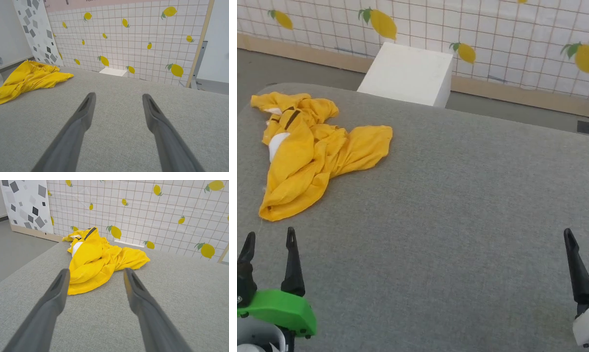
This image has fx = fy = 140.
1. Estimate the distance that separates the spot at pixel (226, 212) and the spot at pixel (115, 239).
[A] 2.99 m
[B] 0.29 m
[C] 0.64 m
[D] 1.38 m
C
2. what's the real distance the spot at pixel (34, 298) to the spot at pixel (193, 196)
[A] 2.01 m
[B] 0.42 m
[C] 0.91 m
C
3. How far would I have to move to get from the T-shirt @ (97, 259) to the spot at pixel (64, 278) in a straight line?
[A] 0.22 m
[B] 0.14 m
A
